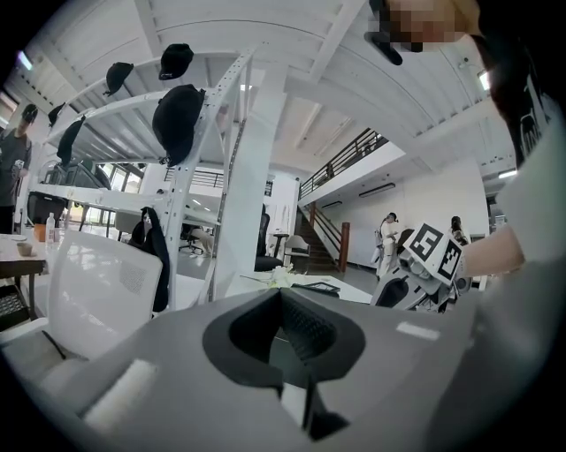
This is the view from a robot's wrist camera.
Does the surface at (260,194) lie beyond 190 cm of the camera? Answer: No
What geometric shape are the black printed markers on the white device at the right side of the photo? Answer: Square
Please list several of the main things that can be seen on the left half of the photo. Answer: Black caps, a white metal rack, a white chair, a table and a person
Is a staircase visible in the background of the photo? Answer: Yes, there is.
Where along the depth axis is the railed mezzanine at (349,155), counting from the camera in cm? Number only. Answer: 363
Of the two, the surface at (362,176) and the surface at (181,115), which one is farther back? Answer: surface at (362,176)
What's the spatial distance between the surface at (373,190) and the railed mezzanine at (349,155) in cm? Number only. Answer: 129
